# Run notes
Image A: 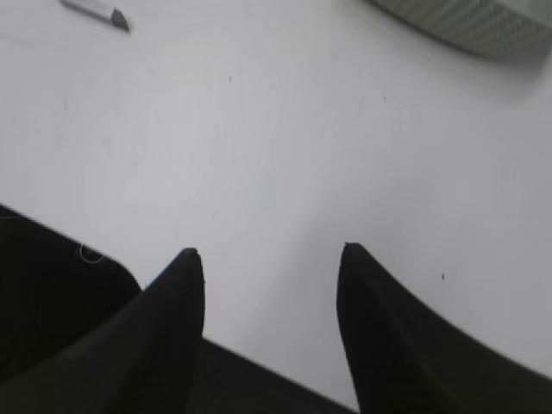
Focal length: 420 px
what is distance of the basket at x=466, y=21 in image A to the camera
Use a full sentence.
From the lens, the basket at x=466, y=21 in image A is about 30.2 cm away.
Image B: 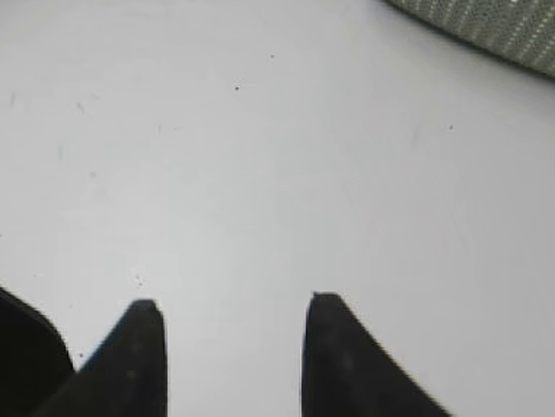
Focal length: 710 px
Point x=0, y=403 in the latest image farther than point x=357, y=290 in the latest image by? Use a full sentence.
Subtracting the depth of point x=357, y=290 in the latest image from that of point x=0, y=403 in the latest image gives 61.5 cm.
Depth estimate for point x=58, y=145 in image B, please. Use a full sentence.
The distance from the camera to point x=58, y=145 in image B is 38.3 cm.
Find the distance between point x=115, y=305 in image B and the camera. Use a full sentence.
Point x=115, y=305 in image B has a depth from the camera of 34.1 cm.
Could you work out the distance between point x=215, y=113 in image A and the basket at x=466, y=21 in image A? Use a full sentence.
Point x=215, y=113 in image A and the basket at x=466, y=21 in image A are 19.6 cm apart.
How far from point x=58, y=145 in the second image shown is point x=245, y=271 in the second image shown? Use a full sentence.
A straight line from point x=245, y=271 in the second image shown to point x=58, y=145 in the second image shown would be 12.4 cm long.
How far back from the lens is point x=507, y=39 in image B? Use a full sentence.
Point x=507, y=39 in image B appears at a camera distance of 44.5 cm.
